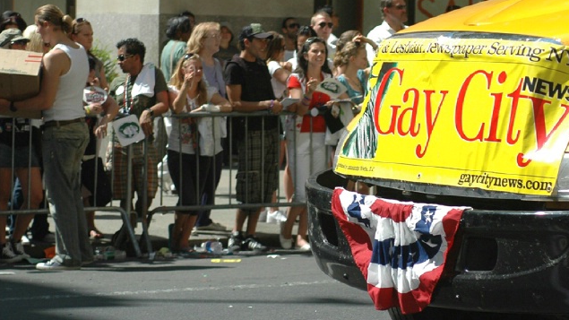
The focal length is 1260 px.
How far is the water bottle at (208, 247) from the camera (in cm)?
1035.2
